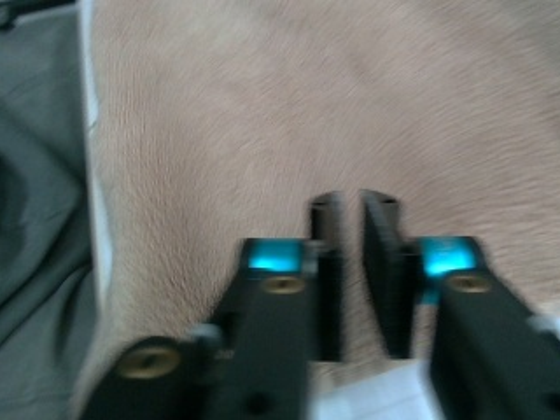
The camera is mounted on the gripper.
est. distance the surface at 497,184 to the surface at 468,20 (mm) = 101
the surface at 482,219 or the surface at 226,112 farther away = surface at 226,112
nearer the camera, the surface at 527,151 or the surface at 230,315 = surface at 230,315
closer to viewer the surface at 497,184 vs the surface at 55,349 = surface at 497,184
